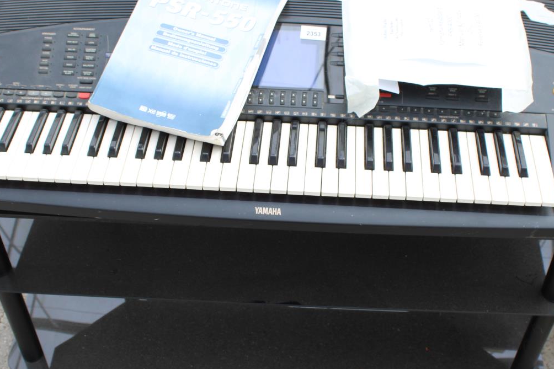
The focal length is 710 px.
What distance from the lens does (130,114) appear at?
4.41ft

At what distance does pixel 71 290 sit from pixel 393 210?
0.75 meters

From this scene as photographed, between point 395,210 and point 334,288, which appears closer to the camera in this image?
point 395,210

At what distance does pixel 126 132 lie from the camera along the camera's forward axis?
4.50 feet

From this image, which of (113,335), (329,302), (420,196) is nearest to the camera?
(420,196)

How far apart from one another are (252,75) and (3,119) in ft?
1.62

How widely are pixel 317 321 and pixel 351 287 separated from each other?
1.50 feet

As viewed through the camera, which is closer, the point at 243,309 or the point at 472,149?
the point at 472,149

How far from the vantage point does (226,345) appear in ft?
6.29

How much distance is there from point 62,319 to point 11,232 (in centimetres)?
38

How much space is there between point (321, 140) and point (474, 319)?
2.88 feet

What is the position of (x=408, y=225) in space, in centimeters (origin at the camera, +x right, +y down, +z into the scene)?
(24, 7, 128)

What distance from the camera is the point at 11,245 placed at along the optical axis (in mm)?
1668

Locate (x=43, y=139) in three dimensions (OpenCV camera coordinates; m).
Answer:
(-0.45, -0.09, 1.36)

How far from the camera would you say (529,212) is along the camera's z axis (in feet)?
4.21

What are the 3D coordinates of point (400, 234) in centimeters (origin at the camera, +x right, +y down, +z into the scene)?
(25, 10, 141)

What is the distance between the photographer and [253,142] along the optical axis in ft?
4.41

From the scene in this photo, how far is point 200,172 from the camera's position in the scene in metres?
1.30

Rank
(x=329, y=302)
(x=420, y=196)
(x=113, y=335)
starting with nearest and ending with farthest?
(x=420, y=196) → (x=329, y=302) → (x=113, y=335)

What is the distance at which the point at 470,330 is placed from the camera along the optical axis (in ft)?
6.32

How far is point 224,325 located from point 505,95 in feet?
3.31

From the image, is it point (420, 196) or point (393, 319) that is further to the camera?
point (393, 319)

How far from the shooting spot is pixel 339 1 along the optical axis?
1551mm
